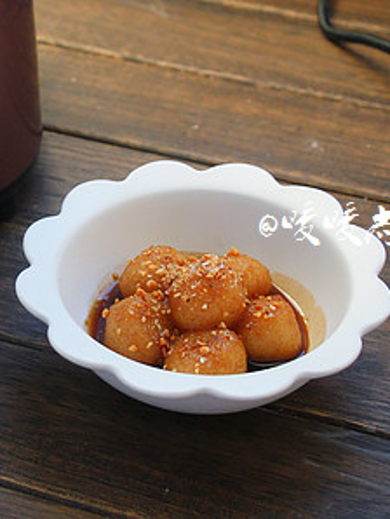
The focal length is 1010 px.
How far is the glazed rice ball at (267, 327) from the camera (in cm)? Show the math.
Edge pixels: (278, 292), (277, 363)
True size ≈ 3.4 cm
Size in the image = √((278 − 277)² + (363 − 292)²) = 71 px
Depth = focal length × true size ÷ size in the image = 1010 × 3.4 ÷ 71 = 48.4 cm
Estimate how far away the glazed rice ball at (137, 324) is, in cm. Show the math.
Edge pixels: (139, 290), (139, 363)
True size ≈ 3.4 cm
Size in the image = 363 − 290 = 73 px
Depth = focal length × true size ÷ size in the image = 1010 × 3.4 ÷ 73 = 47.0 cm
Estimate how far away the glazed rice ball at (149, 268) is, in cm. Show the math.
Edge pixels: (120, 274), (187, 262)
True size ≈ 3.4 cm
Size in the image = √((187 − 120)² + (274 − 262)²) = 68 px
Depth = focal length × true size ÷ size in the image = 1010 × 3.4 ÷ 68 = 50.5 cm
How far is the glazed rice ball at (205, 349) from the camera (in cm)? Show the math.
Edge pixels: (165, 359), (247, 359)
True size ≈ 3.7 cm
Size in the image = 247 − 165 = 82 px
Depth = focal length × true size ÷ size in the image = 1010 × 3.7 ÷ 82 = 45.6 cm
